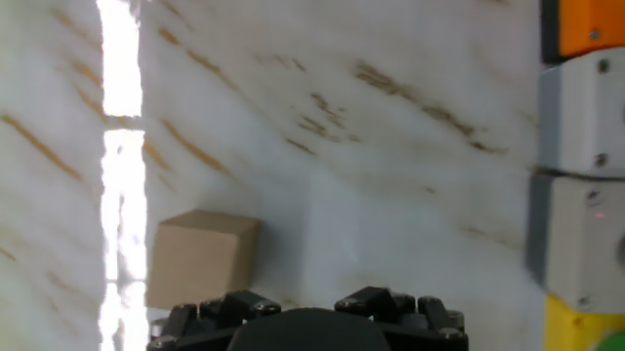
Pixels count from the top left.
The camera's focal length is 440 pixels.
how far away is pixel (329, 238) from the camera in this shot
I need it in mm.
Answer: 349 millimeters
What's the z-distance of pixel (127, 103) from the camera in mm?
Answer: 359 millimeters
Let me know the depth of pixel (340, 18). I need it in mm.
Answer: 335 millimeters
